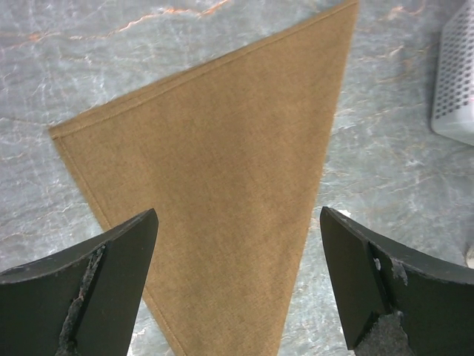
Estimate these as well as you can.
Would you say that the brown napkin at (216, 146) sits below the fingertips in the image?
no
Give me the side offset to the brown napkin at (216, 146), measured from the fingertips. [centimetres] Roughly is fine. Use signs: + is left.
3
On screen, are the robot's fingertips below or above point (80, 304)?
above
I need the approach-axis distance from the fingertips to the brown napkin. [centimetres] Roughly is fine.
19
